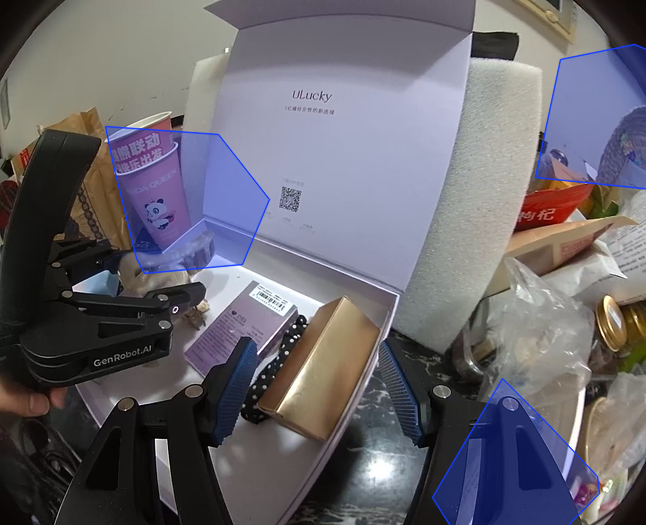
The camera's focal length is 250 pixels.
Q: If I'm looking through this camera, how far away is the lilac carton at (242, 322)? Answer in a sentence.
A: The camera is 0.189 m from the lilac carton at (242, 322).
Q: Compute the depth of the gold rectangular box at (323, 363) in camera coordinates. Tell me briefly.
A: Depth: 0.160 m.
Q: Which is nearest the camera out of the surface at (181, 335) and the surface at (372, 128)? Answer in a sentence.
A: It's the surface at (372, 128).
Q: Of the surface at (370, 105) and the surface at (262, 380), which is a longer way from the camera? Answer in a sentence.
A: The surface at (262, 380) is further.
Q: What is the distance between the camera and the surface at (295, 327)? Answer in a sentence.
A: It's 0.204 m away.
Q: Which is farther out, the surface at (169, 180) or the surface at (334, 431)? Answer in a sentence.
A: The surface at (169, 180), it's more distant.
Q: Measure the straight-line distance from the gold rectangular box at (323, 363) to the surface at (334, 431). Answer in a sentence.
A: That's roughly 0.048 m.
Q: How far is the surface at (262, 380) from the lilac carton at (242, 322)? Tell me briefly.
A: Approximately 0.048 m.
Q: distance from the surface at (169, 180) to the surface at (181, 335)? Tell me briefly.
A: Estimated: 0.176 m.
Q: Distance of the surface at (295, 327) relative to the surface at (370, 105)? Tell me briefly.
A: Just about 0.184 m.
